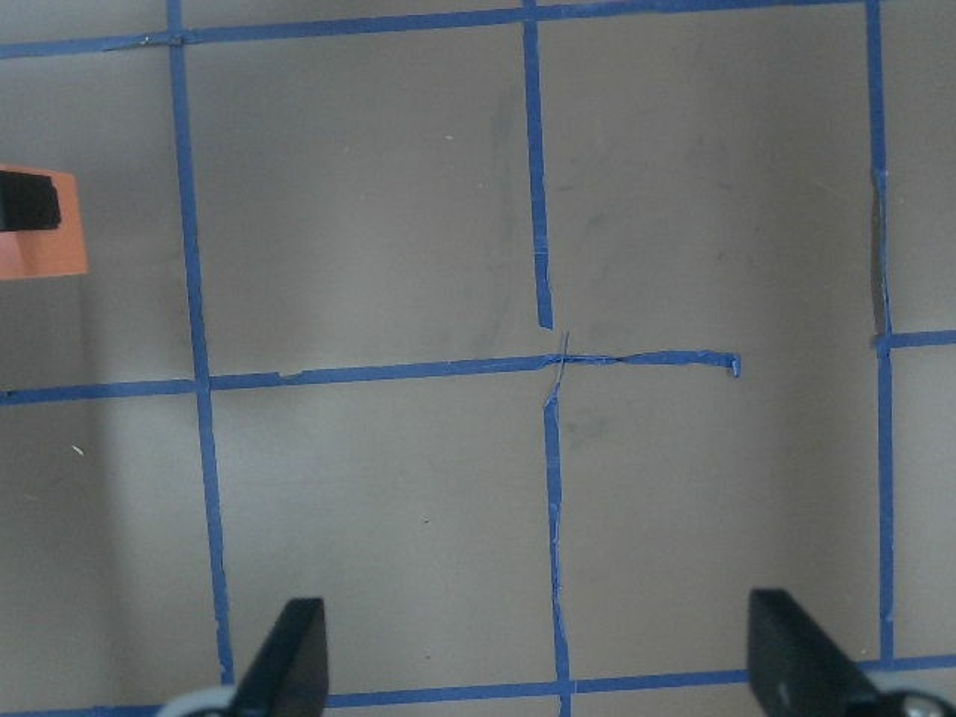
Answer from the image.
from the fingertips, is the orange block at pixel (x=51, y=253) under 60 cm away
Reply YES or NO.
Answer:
YES.
